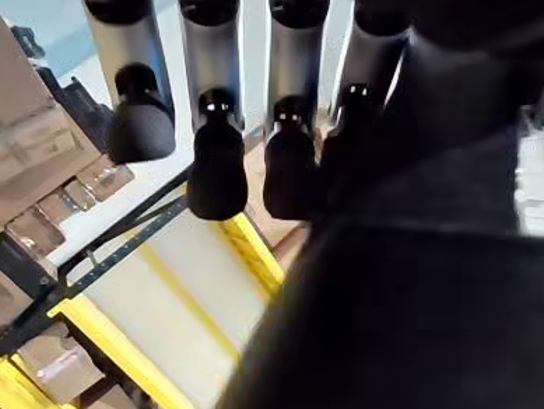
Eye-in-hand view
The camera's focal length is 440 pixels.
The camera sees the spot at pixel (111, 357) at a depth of 142 cm.
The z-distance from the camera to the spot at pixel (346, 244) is 6 cm.
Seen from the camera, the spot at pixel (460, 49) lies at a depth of 6 cm.
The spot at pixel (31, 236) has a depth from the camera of 130 cm.
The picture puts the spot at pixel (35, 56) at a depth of 111 cm.
